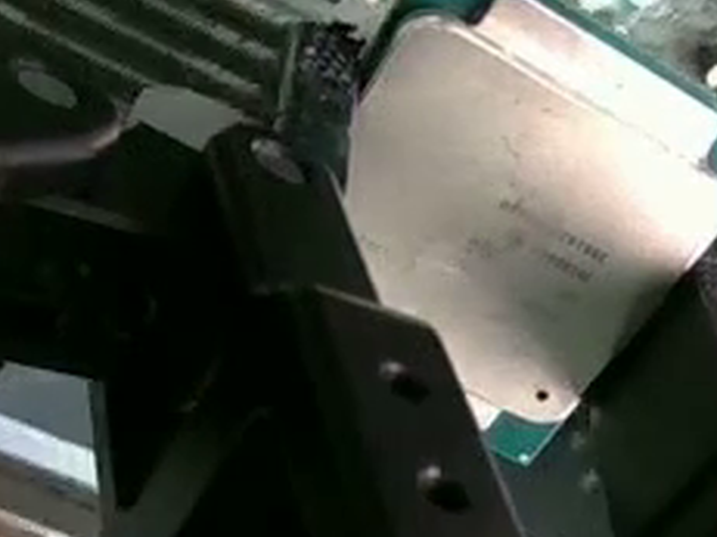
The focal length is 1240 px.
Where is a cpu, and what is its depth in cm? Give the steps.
Location: (547, 181)
Edge pixels: (352, 125), (658, 303)
Apparent size = sqrt((658 - 352)^2 + (303 - 125)^2) = 354 px
True size: about 4.3 cm
Distance = focal length * true size / apparent size = 1240 * 4.3 / 354 = 15.1 cm
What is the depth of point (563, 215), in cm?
14.4
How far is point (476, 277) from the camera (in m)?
0.149
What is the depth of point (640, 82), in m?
0.141
